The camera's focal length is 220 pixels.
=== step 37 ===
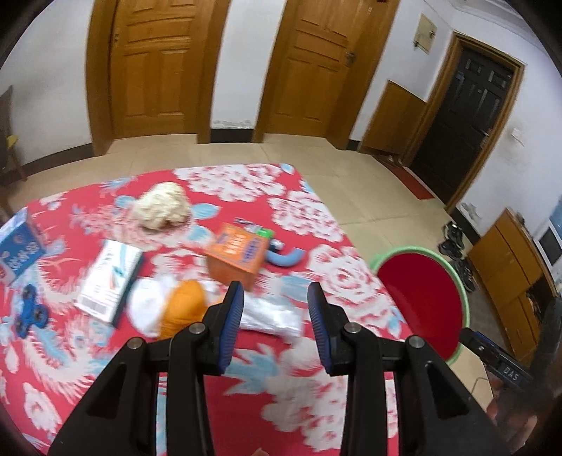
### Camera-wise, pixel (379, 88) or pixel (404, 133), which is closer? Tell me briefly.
The closer one is pixel (379, 88).

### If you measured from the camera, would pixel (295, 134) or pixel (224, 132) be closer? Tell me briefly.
Pixel (224, 132) is nearer the lens.

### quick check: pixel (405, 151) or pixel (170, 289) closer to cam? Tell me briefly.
I'd say pixel (170, 289).

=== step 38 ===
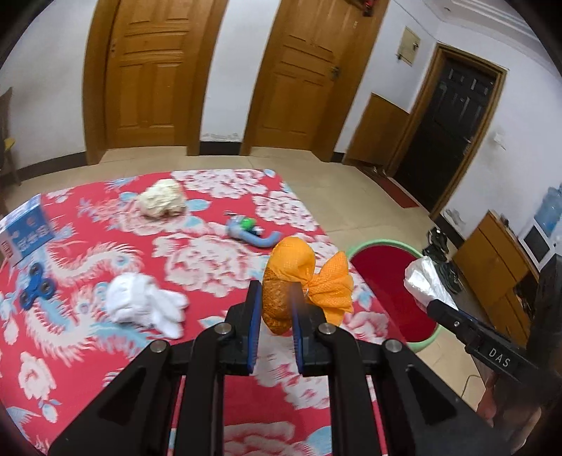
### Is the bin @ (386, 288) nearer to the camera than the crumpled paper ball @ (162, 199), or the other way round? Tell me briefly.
I'd say the crumpled paper ball.

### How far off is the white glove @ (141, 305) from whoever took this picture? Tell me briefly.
Somewhere near 0.16 metres.

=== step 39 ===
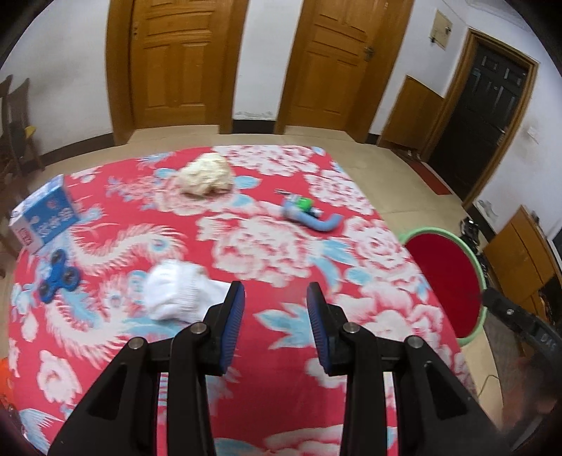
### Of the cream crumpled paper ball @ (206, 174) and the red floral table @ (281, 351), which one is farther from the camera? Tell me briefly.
The cream crumpled paper ball.

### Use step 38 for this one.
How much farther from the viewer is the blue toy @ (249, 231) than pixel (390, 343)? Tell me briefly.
Approximately 0.23 metres.

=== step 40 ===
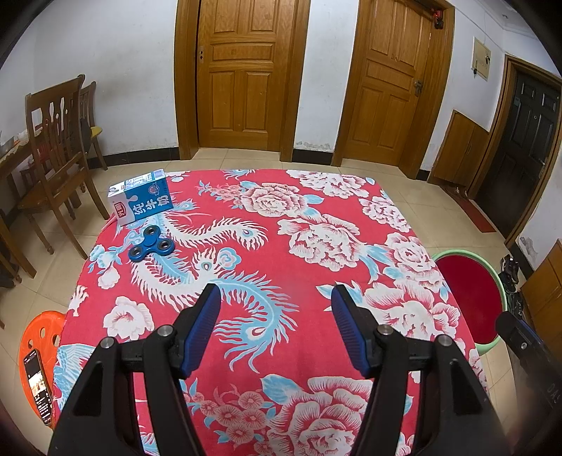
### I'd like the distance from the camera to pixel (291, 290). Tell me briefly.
Roughly 0.25 metres.

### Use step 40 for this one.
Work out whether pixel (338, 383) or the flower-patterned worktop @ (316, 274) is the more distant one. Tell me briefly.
The flower-patterned worktop @ (316, 274) is the more distant one.

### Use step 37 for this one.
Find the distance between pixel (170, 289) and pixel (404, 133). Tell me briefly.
Somewhere around 2.72 metres.

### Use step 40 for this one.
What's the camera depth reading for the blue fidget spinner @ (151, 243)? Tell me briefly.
Approximately 0.27 metres.

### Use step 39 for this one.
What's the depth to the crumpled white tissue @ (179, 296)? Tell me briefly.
Roughly 0.15 metres from the viewpoint.

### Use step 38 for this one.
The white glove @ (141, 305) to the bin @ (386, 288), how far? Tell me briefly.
It's about 0.52 metres.

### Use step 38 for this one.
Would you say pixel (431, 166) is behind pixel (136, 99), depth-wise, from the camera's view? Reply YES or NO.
YES.

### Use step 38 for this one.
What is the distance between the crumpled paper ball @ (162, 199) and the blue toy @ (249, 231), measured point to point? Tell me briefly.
That's roughly 0.13 metres.

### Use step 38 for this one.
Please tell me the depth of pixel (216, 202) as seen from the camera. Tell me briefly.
The camera is 0.34 metres from pixel (216, 202).

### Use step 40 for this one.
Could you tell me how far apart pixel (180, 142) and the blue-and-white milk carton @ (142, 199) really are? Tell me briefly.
It's about 1.62 metres.

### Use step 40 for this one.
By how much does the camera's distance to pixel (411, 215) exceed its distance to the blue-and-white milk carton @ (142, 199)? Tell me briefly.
1.08 metres.

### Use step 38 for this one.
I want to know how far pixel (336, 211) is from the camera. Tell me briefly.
Close to 1.48 metres.

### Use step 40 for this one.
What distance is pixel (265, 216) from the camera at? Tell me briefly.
The depth is 0.35 metres.

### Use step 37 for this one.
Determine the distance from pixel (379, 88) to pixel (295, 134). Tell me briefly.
About 1.00 metres apart.

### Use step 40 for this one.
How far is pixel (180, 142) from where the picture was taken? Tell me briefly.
It's about 1.62 metres away.

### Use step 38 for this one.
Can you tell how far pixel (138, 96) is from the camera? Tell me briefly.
1.22 metres.

